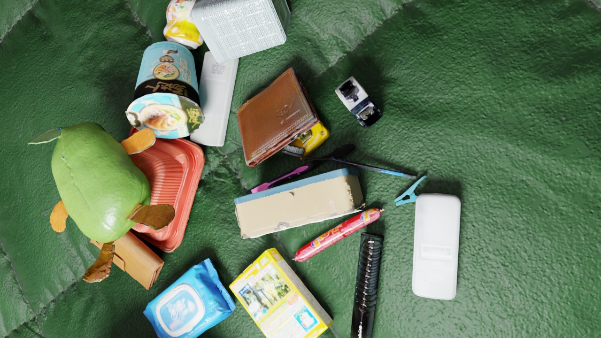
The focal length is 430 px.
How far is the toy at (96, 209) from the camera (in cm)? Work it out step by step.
Endpoints: (58, 127), (100, 281)
Real size ≈ 22.9 cm
Size in the image = √((100 - 58)² + (281 - 127)²) = 160 px
Distance from the camera = focal length · real size / size in the image = 430 · 22.9 / 160 = 61.5 cm
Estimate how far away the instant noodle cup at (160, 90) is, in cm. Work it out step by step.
Endpoints: (165, 41), (165, 138)
Real size ≈ 15.0 cm
Size in the image = 138 - 41 = 97 px
Distance from the camera = focal length · real size / size in the image = 430 · 15.0 / 97 = 66.5 cm
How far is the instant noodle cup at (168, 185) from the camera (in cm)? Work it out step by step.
Endpoints: (183, 138), (152, 244)
Real size ≈ 17.8 cm
Size in the image = √((183 - 152)² + (244 - 138)²) = 110 px
Distance from the camera = focal length · real size / size in the image = 430 · 17.8 / 110 = 69.6 cm
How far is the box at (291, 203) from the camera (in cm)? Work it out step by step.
Endpoints: (236, 218), (361, 187)
Real size ≈ 17.6 cm
Size in the image = √((361 - 236)² + (218 - 187)²) = 129 px
Distance from the camera = focal length · real size / size in the image = 430 · 17.6 / 129 = 58.7 cm
